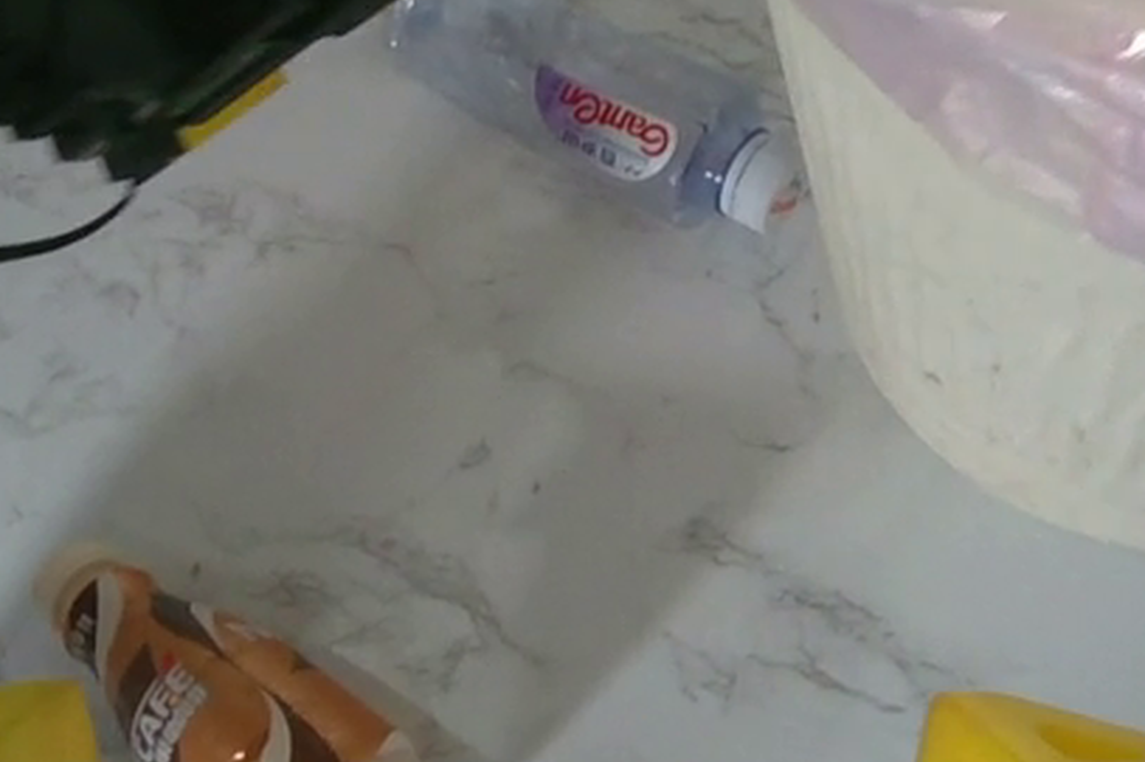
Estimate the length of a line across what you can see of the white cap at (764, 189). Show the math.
Real span ≈ 2.7 cm
Edges: (732, 161), (790, 211)
Apparent span = sqrt((790 - 732)^2 + (211 - 161)^2) = 77 px
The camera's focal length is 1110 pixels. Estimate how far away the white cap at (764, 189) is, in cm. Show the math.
Depth = focal length * real span / apparent span = 1110 * 2.7 / 77 = 38.9 cm
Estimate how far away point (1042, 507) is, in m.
0.330
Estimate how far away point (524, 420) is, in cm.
40.6
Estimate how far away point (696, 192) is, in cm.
38.4
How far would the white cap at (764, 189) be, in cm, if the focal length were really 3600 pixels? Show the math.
Depth = focal length * real span / apparent span = 3600 * 2.7 / 77 = 126.2 cm
